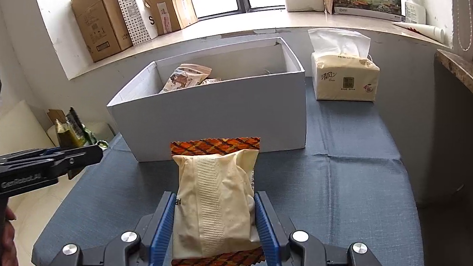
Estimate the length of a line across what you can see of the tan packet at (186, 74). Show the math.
Actual size: about 8.1 cm
Edge pixels: (168, 79), (211, 69)
Size in the image = sqrt((211 - 168)^2 + (79 - 69)^2) = 44 px
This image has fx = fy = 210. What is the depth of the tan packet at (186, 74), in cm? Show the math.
Depth = focal length * actual size / size in the image = 210 * 8.1 / 44 = 38.7 cm
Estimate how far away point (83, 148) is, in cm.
17.3
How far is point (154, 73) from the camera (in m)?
0.440
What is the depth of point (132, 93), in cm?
35.7
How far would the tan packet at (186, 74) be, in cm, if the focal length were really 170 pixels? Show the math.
Depth = focal length * actual size / size in the image = 170 * 8.1 / 44 = 31.3 cm
